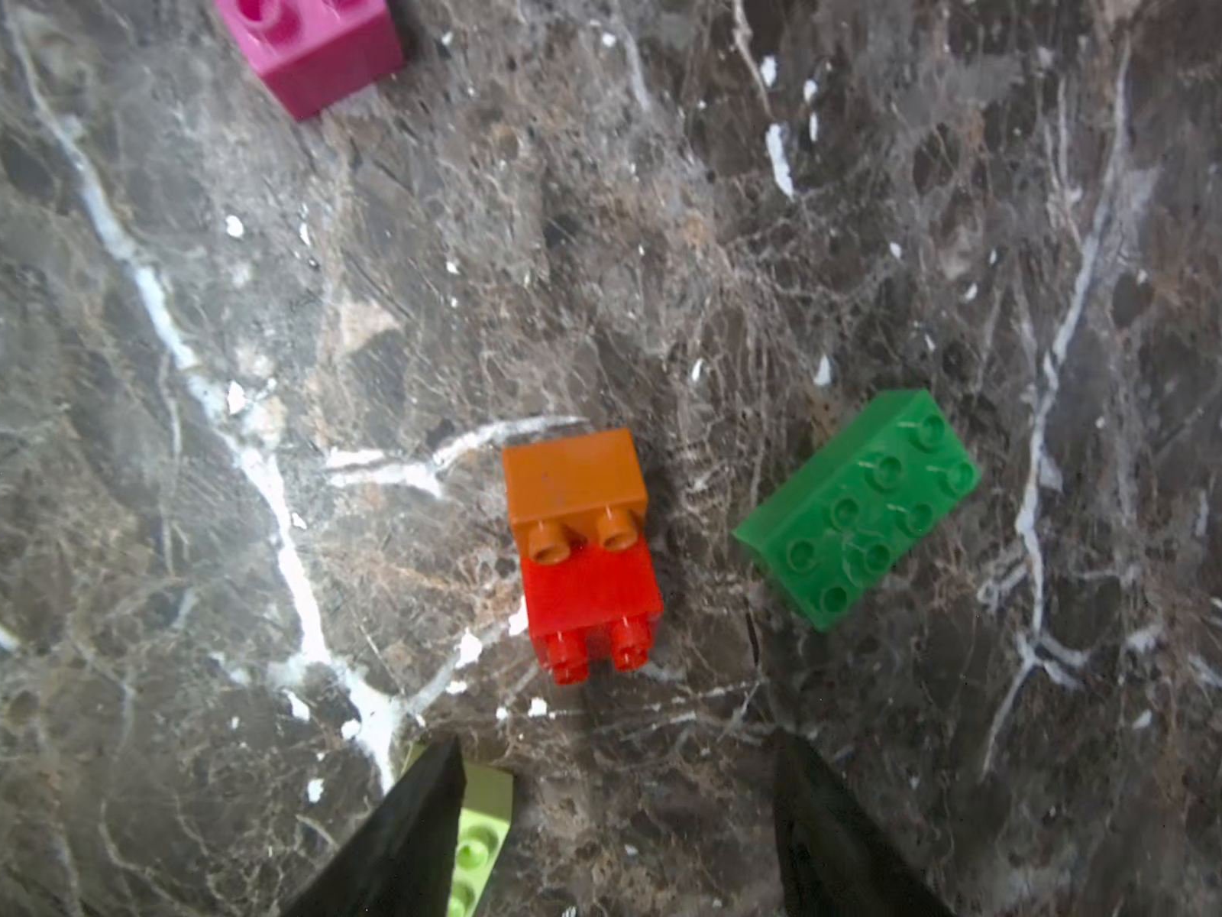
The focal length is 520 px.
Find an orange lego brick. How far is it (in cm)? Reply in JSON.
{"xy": [577, 485], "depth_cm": 11.8}
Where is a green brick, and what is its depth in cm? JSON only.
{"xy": [892, 472], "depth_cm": 14.4}
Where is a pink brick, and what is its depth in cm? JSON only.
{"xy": [321, 49], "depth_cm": 11.3}
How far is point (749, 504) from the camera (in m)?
0.16
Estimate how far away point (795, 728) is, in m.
0.17
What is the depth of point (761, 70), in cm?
14.5
